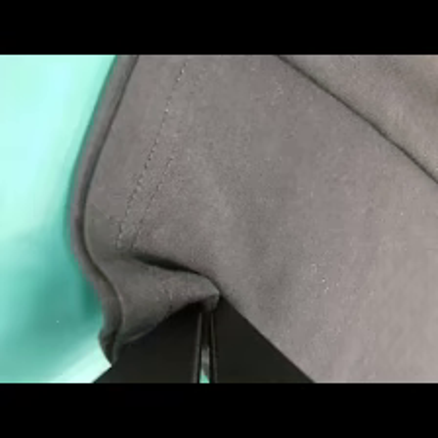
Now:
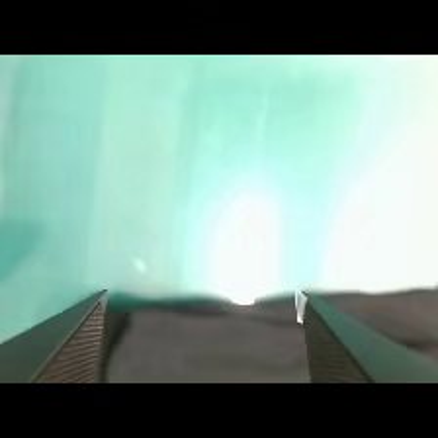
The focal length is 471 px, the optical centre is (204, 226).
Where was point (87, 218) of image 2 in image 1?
out of view
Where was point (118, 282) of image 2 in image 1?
out of view
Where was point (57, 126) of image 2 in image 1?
out of view
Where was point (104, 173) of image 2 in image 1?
out of view
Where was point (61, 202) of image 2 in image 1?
out of view
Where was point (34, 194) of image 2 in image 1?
out of view
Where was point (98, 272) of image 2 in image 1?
out of view
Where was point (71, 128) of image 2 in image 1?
out of view
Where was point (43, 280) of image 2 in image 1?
out of view
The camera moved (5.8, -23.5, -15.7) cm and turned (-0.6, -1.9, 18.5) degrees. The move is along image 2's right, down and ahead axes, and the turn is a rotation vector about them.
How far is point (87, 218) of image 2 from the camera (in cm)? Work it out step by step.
Match in image 1: out of view, so can't triangulate
Depth by eye: about 27.0 cm
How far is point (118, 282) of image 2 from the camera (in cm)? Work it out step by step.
Match in image 1: out of view, so can't triangulate
Depth by eye: about 28.3 cm
